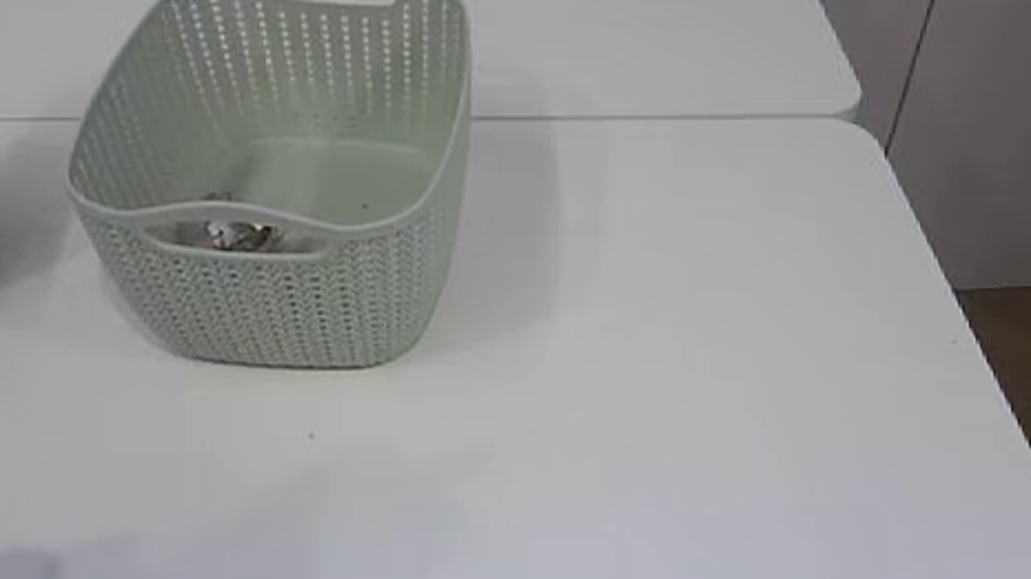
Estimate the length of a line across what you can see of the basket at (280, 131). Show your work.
Real size: about 15.9 cm
Edge pixels: (79, 139), (461, 174)
Size in pixels = sqrt((461 - 79)^2 + (174 - 139)^2) = 384 px
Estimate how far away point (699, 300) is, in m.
0.547
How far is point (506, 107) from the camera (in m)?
0.655
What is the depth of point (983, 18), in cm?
130.4
